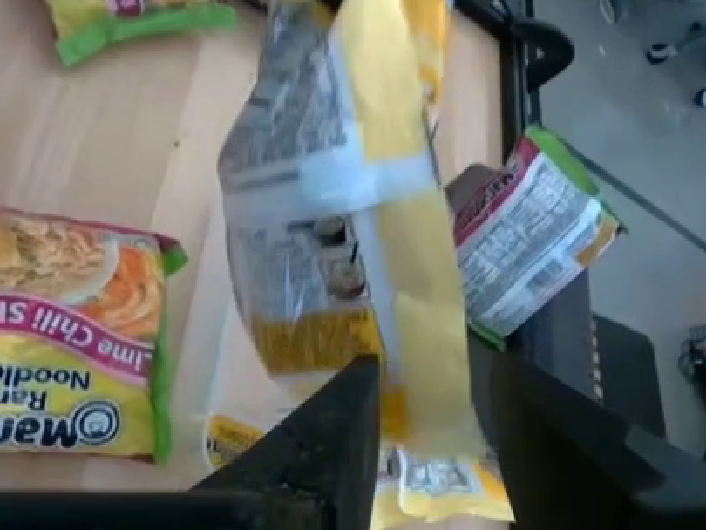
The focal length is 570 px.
(1) I want to know how far the spot at (304,65) is from the camera. Give it in cm. Answer in JSON.
Solution: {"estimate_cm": 10.3}
(2) I want to know how far the spot at (623,53) is from the camera. Give it in cm. Answer in JSON.
Solution: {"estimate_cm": 310.2}
(3) I want to know how far the spot at (555,311) is from the camera. Give it in cm. Answer in JSON.
Solution: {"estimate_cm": 42.9}
(4) I want to know how far the spot at (100,475) is from the camera. Give it in cm. Answer in JSON.
Solution: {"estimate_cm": 27.3}
(5) I want to know how far the spot at (189,447) is from the camera. Give it in cm. Answer in JSON.
Solution: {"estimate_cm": 29.9}
